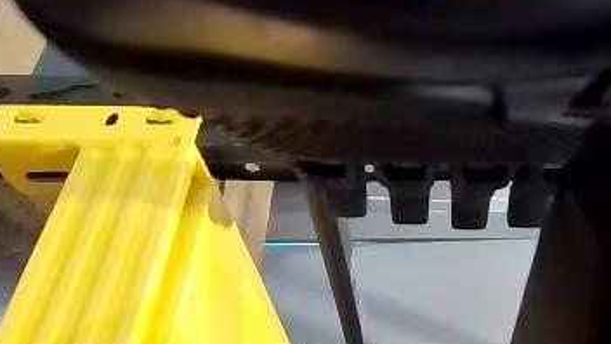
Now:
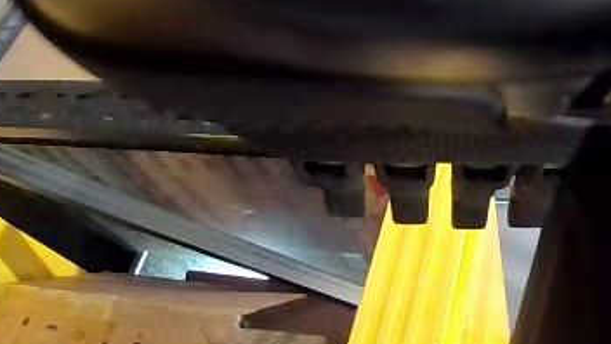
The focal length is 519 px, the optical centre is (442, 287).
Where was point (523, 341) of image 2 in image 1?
on the gripper
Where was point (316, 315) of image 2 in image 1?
out of view
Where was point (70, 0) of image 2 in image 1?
on the gripper
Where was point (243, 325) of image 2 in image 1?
out of view
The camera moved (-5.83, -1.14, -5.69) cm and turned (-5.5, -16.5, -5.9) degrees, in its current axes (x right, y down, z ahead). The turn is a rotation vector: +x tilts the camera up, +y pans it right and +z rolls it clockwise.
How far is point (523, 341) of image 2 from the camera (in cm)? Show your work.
Match in image 1: it moves with the camera, so can't triangulate
Depth ≈ 6.7 cm
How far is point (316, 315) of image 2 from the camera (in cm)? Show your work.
Match in image 1: out of view, so can't triangulate
Depth ≈ 50.9 cm
